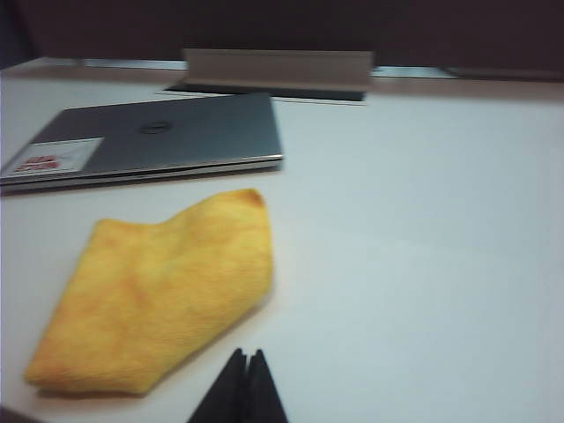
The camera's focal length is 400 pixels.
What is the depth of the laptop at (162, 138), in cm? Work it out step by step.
Physical size ≈ 31.9 cm
Endpoints: (19, 151), (276, 128)
Size in pixels = √((276 − 19)² + (151 − 128)²) = 258 px
Distance = focal length × physical size ÷ size in pixels = 400 × 31.9 ÷ 258 = 49.5 cm
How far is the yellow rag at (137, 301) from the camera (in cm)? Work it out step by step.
Physical size ≈ 14.4 cm
Endpoints: (49, 322), (270, 272)
Size in pixels = √((270 − 49)² + (322 − 272)²) = 227 px
Distance = focal length × physical size ÷ size in pixels = 400 × 14.4 ÷ 227 = 25.4 cm
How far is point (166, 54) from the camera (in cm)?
84.0
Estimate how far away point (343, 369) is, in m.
0.243
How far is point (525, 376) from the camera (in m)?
0.232
